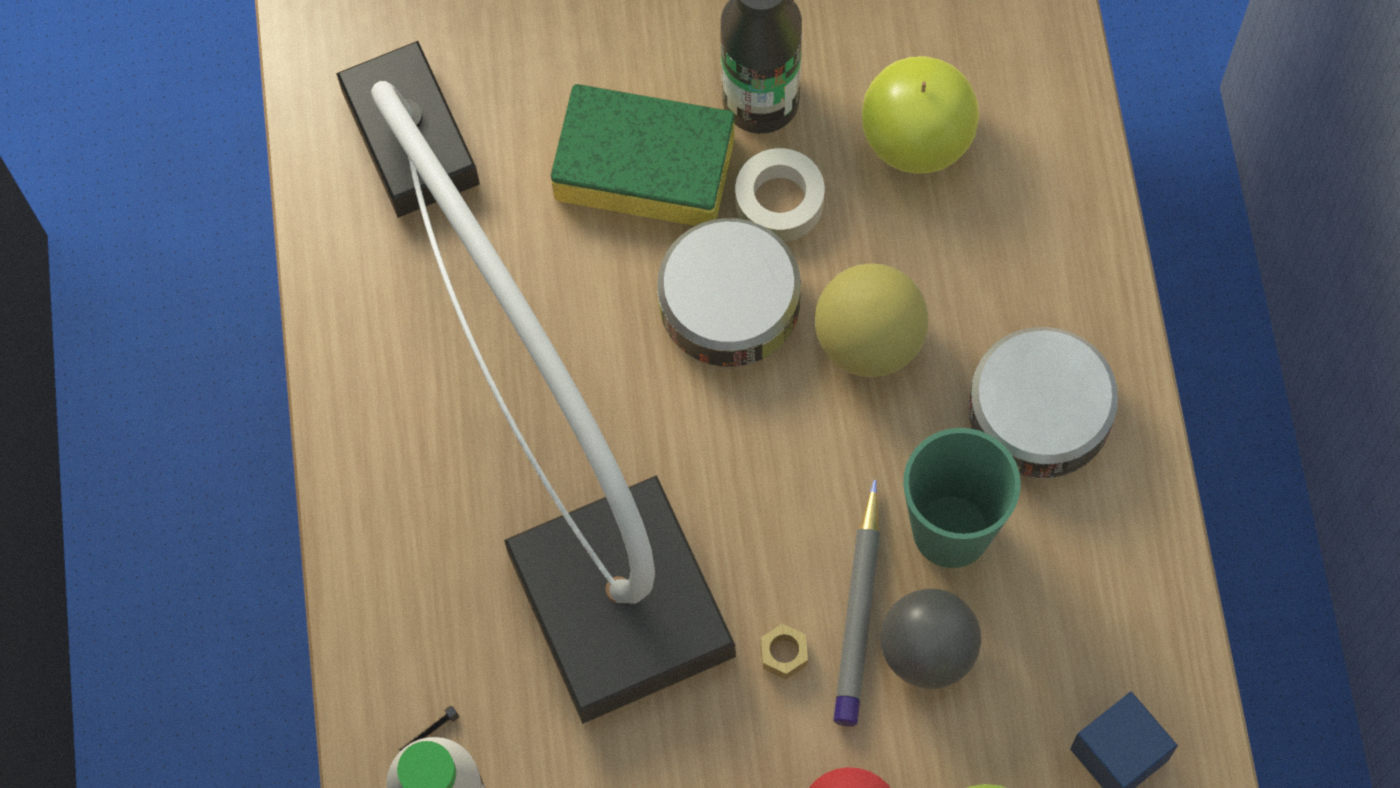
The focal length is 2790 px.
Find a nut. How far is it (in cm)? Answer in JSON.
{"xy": [791, 637], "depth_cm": 159.5}
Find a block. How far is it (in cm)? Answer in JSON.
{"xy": [1123, 745], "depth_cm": 154.0}
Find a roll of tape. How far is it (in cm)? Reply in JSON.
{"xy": [789, 170], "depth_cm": 169.5}
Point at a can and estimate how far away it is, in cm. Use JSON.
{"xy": [1045, 400], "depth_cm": 161.7}
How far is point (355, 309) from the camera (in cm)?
168.3
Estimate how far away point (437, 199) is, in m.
1.564
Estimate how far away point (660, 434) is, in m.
1.651
